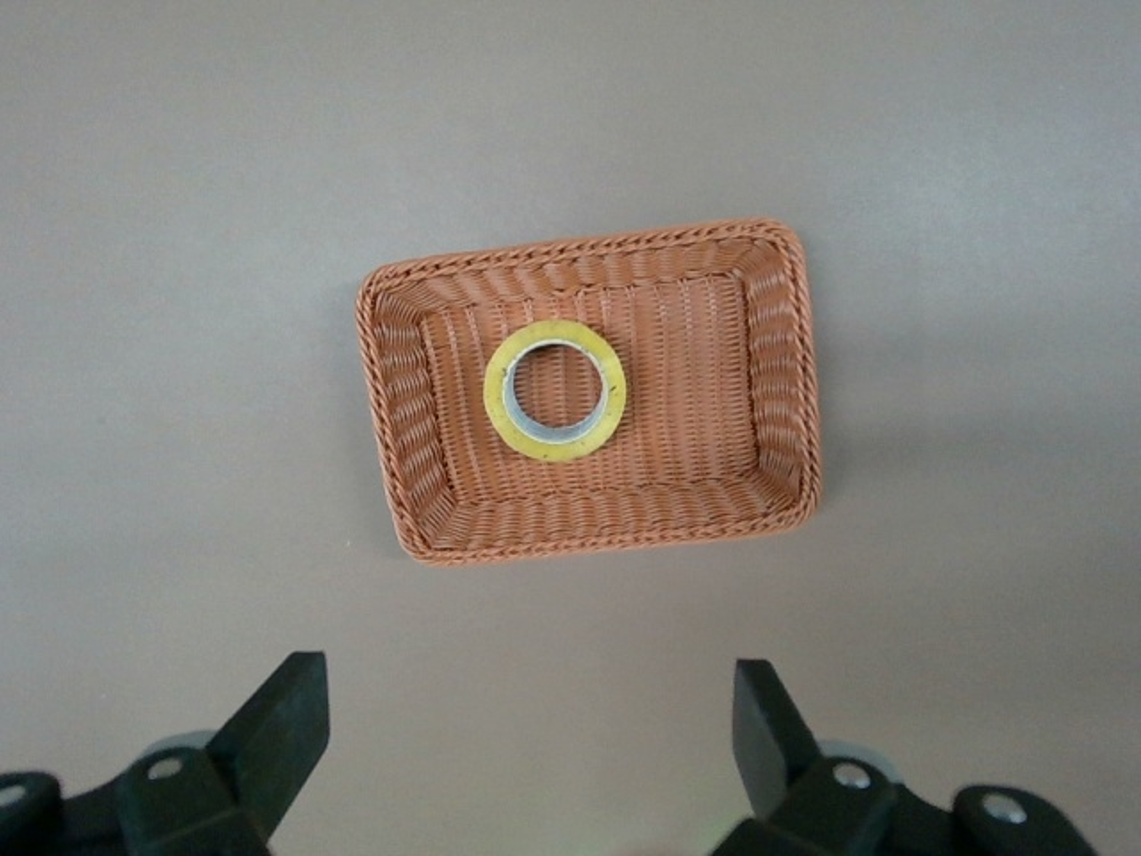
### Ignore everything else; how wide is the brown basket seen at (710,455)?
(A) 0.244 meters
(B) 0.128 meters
A

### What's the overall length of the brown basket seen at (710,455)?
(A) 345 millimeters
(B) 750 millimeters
A

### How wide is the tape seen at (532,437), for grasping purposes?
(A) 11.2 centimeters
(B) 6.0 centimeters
A

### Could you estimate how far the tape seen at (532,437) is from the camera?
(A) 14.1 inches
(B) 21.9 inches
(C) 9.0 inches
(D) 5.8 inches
B

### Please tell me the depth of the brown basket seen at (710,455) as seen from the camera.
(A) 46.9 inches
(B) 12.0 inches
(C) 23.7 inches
C

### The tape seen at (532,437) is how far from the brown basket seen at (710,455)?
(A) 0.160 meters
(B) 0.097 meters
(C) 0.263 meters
A

